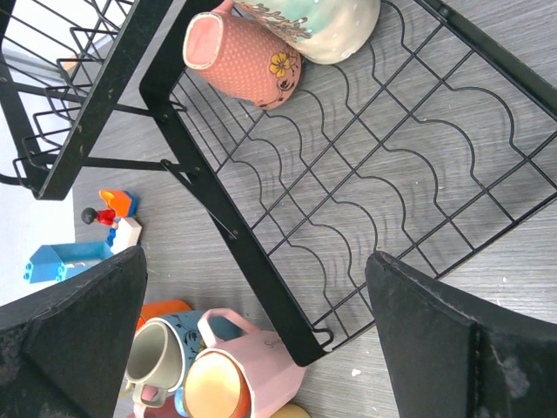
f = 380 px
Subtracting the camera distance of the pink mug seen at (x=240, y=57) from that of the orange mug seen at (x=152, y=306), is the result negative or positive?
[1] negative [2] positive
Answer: [2]
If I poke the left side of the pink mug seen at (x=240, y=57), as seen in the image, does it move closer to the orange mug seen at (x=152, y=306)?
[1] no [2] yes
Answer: [1]
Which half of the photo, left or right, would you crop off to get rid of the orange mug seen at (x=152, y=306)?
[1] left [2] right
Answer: [1]
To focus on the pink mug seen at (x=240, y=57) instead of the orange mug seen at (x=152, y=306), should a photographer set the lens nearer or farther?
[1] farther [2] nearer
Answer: [2]
